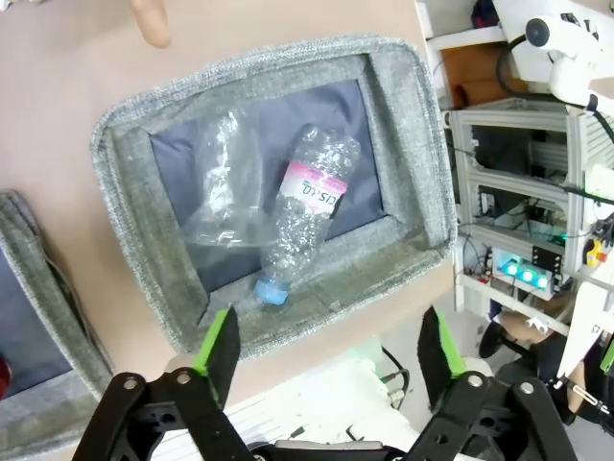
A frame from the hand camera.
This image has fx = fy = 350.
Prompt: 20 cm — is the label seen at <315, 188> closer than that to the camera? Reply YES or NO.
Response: NO

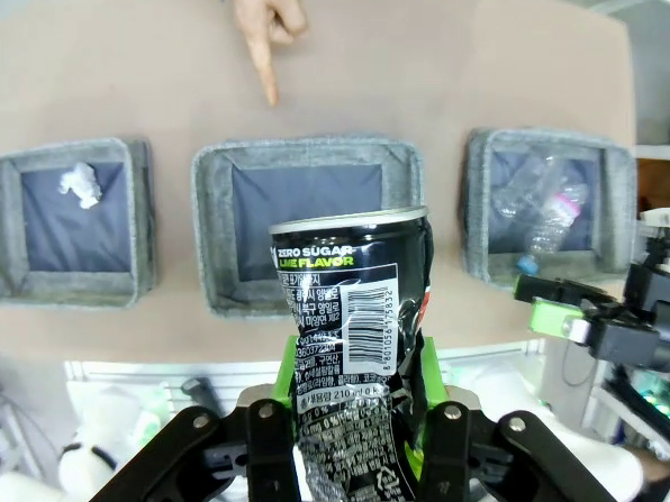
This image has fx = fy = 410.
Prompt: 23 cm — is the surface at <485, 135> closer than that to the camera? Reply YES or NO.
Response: NO

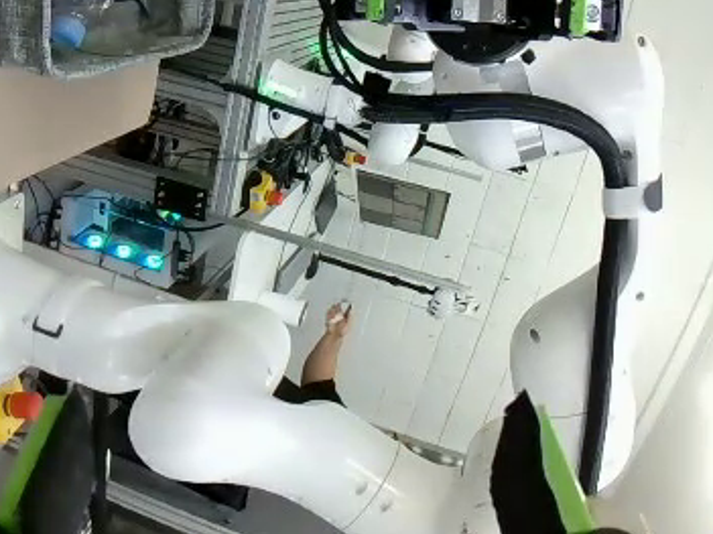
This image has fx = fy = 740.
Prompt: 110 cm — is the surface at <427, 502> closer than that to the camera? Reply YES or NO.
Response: YES

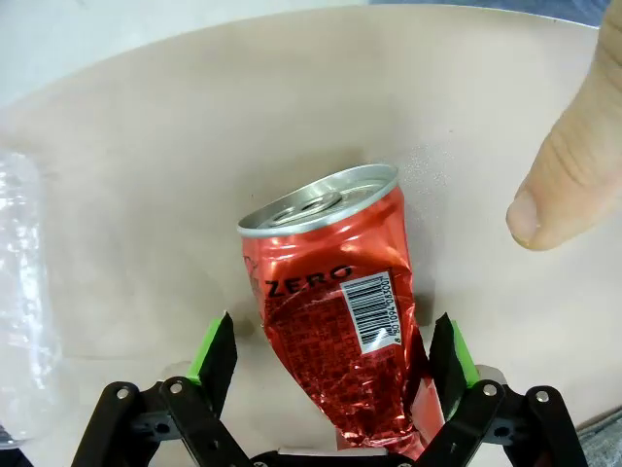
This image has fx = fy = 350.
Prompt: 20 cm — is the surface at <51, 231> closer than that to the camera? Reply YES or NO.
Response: YES

